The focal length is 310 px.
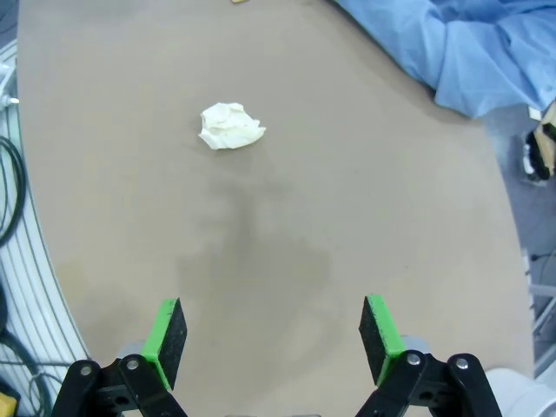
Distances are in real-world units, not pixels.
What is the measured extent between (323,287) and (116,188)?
251mm

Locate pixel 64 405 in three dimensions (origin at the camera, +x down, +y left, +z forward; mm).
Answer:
(56, 63, 65)

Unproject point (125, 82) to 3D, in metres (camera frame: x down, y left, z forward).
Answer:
(-0.156, 0.178, 0.316)

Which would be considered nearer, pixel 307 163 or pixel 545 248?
pixel 307 163

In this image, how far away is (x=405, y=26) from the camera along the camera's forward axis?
30.8 cm

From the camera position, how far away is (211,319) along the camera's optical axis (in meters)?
0.321

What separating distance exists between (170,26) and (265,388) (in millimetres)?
447

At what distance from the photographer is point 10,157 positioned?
41.7 cm

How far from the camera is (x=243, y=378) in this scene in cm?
32.3

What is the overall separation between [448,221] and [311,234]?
0.182 m

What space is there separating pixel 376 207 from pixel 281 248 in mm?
117

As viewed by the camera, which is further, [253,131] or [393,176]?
[393,176]

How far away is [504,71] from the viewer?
28.3 cm

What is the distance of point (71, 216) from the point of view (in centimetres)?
30.5

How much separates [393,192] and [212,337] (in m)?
0.262

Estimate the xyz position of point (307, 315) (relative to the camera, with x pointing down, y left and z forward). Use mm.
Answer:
(109, -33, 334)

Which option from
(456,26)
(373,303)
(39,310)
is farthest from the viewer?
(39,310)

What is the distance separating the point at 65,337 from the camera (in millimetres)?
424

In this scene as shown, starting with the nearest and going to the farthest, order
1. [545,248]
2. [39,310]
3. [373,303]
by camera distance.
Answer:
[373,303]
[39,310]
[545,248]

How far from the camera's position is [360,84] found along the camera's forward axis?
0.350 meters

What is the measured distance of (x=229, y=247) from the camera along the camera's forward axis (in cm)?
32.6

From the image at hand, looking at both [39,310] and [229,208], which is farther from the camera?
[39,310]

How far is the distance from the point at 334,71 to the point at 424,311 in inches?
12.31
